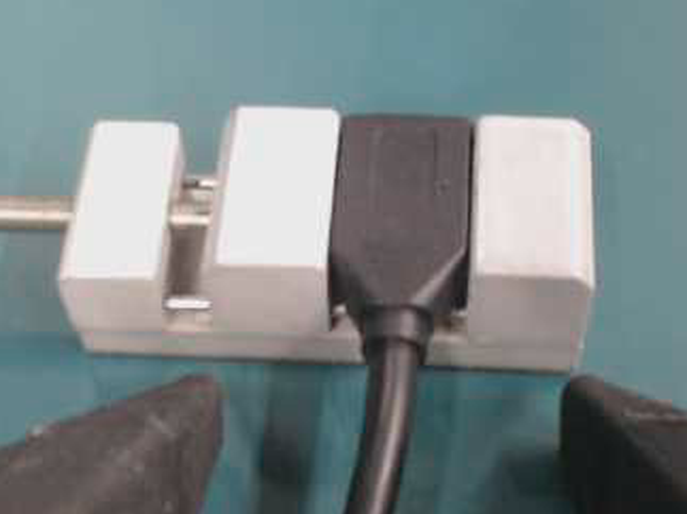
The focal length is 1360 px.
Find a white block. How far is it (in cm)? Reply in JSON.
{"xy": [113, 268], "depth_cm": 14.7}
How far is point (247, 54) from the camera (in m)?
0.193
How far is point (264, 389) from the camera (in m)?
0.160
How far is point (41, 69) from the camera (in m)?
0.192
